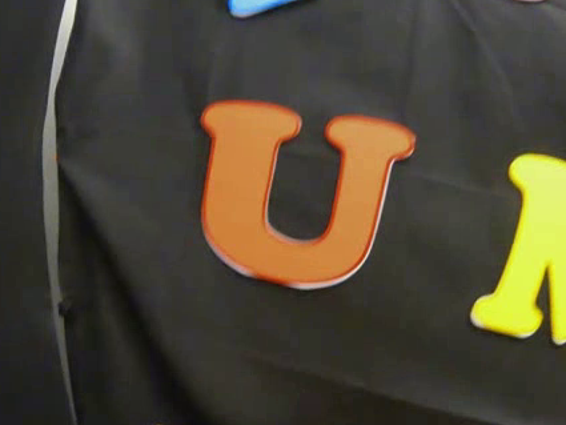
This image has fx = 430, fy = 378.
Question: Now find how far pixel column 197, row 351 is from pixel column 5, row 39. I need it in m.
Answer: 0.701 m

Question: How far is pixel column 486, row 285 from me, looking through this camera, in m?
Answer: 0.528 m

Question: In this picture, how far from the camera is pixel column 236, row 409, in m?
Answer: 0.615 m

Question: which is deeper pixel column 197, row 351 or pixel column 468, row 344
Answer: pixel column 197, row 351

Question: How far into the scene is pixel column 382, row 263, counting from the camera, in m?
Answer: 0.575 m

